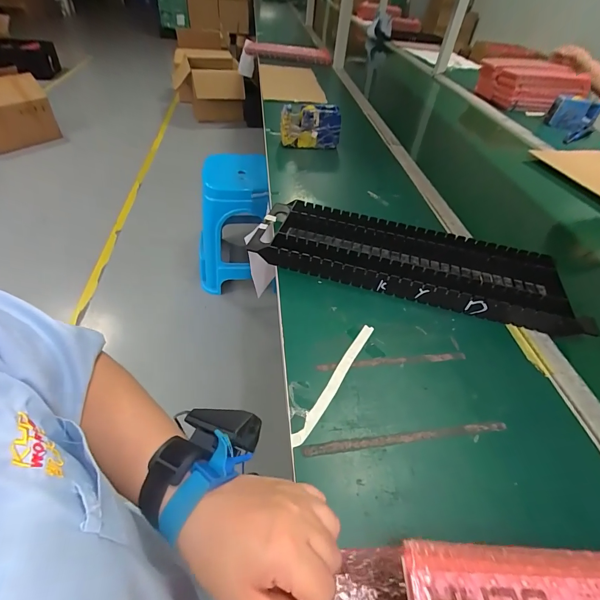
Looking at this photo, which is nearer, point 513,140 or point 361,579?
point 361,579

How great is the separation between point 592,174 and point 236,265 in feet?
3.732

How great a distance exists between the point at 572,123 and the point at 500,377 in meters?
1.087

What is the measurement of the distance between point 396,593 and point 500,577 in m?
0.073

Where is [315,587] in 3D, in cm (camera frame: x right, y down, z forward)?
(1.0, 17.5, 20.3)

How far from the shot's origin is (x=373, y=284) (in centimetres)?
45.6

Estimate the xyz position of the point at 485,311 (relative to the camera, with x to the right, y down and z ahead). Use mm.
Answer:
(239, 14, 428)

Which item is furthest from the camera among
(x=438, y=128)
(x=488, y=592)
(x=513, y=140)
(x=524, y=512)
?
(x=438, y=128)

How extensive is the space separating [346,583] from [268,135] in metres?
0.846

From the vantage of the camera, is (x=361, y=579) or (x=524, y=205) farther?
(x=524, y=205)

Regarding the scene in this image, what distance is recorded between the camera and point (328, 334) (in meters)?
0.400

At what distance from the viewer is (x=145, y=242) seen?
1.576 meters

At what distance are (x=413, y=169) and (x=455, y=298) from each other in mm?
417

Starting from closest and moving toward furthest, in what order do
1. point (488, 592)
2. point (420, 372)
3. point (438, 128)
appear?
point (488, 592) → point (420, 372) → point (438, 128)

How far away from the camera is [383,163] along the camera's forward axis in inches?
31.15

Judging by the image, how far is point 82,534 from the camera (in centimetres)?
16.2

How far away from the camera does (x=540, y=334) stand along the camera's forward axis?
424mm

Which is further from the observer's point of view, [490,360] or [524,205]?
[524,205]

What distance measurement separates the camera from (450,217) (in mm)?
603

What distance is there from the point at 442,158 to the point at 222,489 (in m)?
1.618

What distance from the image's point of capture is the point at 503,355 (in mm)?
400

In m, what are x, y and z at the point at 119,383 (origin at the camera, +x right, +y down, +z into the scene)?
(-0.171, 0.079, 0.316)

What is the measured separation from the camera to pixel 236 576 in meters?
0.204
